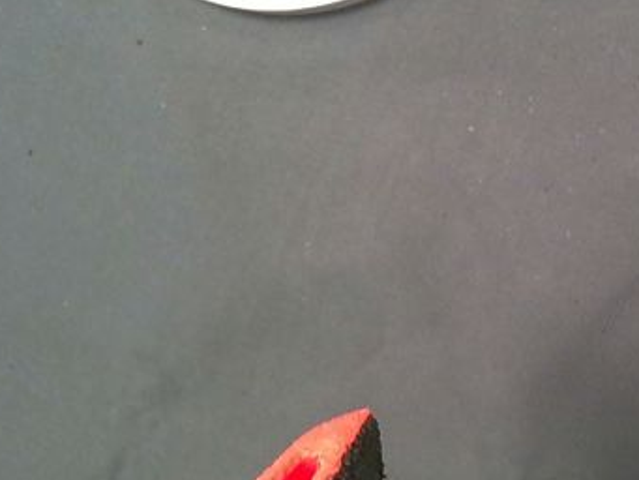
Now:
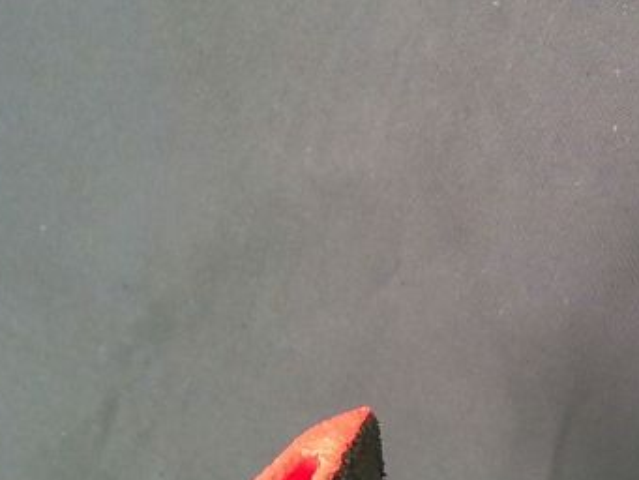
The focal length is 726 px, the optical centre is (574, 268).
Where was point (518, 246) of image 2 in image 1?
[485, 329]
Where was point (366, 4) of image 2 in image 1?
[361, 126]
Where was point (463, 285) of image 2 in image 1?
[438, 361]
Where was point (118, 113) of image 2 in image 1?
[141, 208]
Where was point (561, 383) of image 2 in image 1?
[520, 446]
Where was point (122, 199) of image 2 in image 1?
[140, 281]
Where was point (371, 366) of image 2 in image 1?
hidden
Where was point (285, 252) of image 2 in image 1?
[284, 330]
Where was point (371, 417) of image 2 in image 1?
on the gripper
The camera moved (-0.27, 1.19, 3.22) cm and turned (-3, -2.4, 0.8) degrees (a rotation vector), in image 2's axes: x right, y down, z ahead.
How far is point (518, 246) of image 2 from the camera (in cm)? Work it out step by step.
In image 1: (485, 329)
Lens distortion: small
With the camera's turn undone = (485, 329) rotated by (3, 2.4, -0.8) degrees = (517, 292)
Disparity in y = 292 - 246 = 46 px
Pixels from centre = 292 - 268 = 24 px
Depth = (focal length × move down - pixels from centre × move ahead) / disparity = (726 × 1.19 - 24 × 3.22) / 46 = (863.94 - 77.28) / 46 = 786.66 / 46 = 17.1 cm
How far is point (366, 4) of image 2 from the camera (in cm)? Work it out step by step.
In image 1: (361, 126)
Lens distortion: small
With the camera's turn undone = (361, 126) rotated by (3, 2.4, -0.8) degrees = (389, 91)
Disparity in y = 91 - 4 = 87 px
Pixels from centre = 91 - 268 = -177 px
Depth = (focal length × move down - pixels from centre × move ahead) / disparity = (726 × 1.19 - (-177) × 3.22) / 87 = (863.94 - (-569.94)) / 87 = 1433.88 / 87 = 16.5 cm
